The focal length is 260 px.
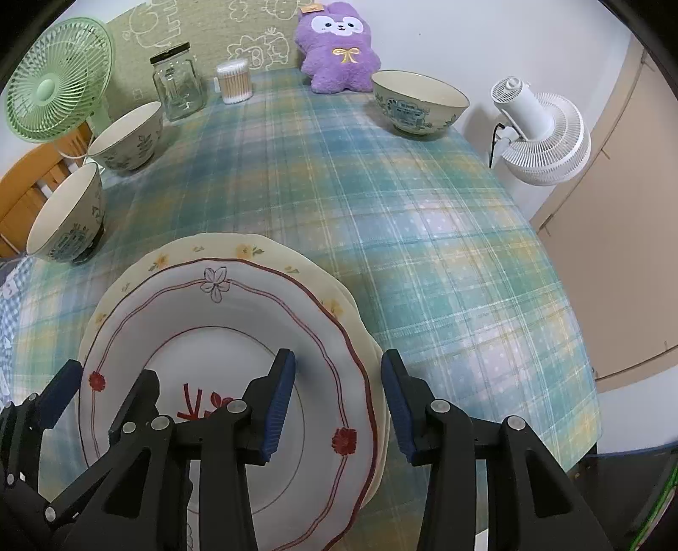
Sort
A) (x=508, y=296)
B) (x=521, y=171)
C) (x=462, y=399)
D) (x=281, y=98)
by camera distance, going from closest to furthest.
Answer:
(x=462, y=399)
(x=508, y=296)
(x=281, y=98)
(x=521, y=171)

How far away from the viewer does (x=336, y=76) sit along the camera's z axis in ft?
1.028

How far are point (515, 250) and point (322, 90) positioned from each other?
0.367m

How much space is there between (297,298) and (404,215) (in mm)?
145

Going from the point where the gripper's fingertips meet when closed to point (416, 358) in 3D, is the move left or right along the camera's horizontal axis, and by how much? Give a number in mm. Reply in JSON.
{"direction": "right", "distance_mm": 52}

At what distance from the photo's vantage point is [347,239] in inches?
8.05

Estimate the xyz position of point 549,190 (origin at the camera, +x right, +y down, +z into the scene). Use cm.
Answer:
(95.2, -44.9, 81.5)

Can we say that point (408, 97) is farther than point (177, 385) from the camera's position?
Yes

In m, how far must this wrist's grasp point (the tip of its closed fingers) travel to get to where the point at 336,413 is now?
0.033

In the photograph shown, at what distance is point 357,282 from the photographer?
18.8cm

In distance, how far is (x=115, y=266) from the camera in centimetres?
18.8

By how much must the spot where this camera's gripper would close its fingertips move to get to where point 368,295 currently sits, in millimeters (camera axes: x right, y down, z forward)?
(21, -33, 55)

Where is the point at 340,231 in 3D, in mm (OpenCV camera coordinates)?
(2, -48, 208)

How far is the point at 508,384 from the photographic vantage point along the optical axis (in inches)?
6.11

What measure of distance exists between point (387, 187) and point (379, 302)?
121 mm

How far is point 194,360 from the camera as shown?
13.0 cm

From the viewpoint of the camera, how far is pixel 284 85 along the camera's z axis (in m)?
0.363

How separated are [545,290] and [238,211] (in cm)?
29.8

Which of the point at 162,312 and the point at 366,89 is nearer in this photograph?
the point at 162,312

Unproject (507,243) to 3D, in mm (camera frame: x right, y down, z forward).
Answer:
(164, -45, 212)

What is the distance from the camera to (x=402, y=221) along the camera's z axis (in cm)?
21.6

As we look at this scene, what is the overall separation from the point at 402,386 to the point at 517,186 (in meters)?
1.143

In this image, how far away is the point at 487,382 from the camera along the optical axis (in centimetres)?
15.7

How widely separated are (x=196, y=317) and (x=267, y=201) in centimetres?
13.0

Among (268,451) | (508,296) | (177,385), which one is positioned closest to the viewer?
(268,451)

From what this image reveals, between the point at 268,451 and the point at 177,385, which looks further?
the point at 177,385

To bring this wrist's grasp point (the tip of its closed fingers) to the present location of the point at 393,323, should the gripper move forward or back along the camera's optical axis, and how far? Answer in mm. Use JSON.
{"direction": "forward", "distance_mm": 46}
